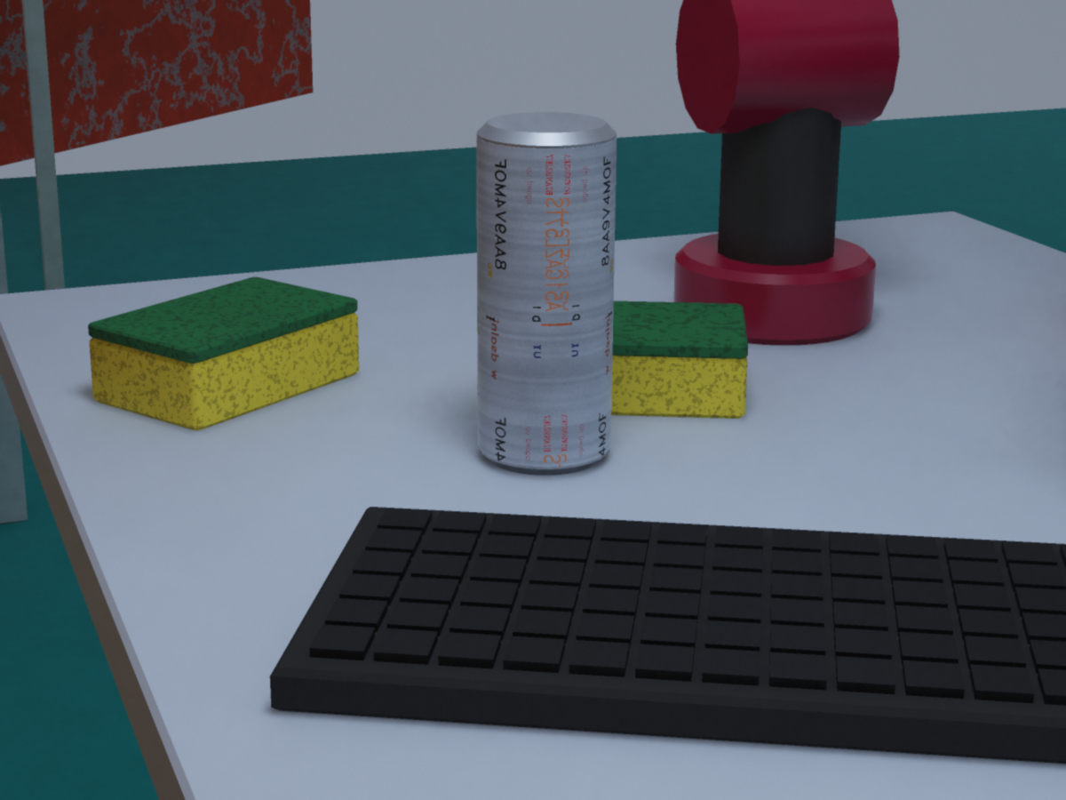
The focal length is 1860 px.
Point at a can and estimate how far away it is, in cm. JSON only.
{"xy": [544, 290], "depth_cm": 69.6}
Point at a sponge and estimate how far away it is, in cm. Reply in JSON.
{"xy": [223, 351], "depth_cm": 77.1}
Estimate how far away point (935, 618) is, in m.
0.56
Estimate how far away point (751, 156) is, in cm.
88.5
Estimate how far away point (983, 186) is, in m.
4.87
